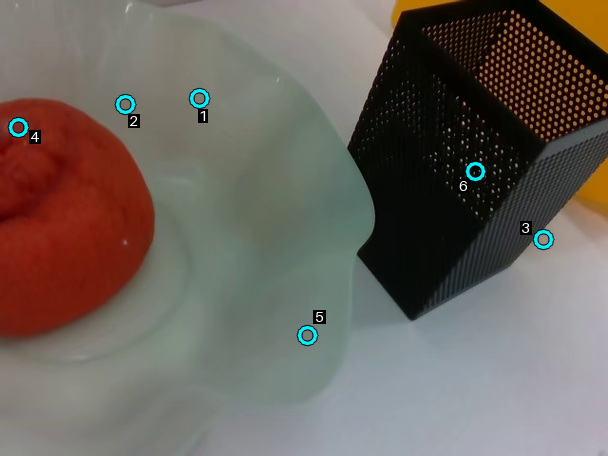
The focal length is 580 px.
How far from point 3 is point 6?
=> 0.140 metres
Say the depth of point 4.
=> 0.205 metres
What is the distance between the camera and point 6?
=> 0.204 metres
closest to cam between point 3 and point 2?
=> Point 2
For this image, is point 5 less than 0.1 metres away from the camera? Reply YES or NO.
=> NO
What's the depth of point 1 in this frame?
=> 0.277 metres
